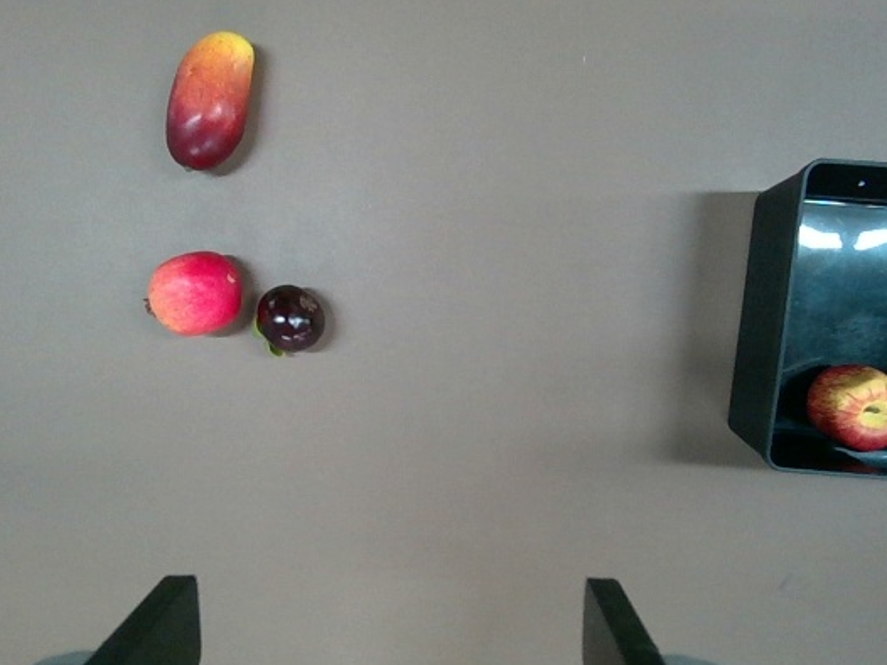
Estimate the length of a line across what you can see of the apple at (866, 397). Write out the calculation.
Physical span ~ 6.8 cm
Edges: (836, 440), (884, 372)
Span in pixels = sqrt((884 - 836)**2 + (440 - 372)**2) = 83 px
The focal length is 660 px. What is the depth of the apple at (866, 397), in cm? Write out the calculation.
Distance from the camera = focal length * physical span / span in pixels = 660 * 6.8 / 83 = 54.1 cm
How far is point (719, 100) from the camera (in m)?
0.580
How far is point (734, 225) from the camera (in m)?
0.592
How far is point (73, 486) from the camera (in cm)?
65.6
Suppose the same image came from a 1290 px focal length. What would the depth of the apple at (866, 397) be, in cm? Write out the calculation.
Distance from the camera = focal length * physical span / span in pixels = 1290 * 6.8 / 83 = 105.7 cm
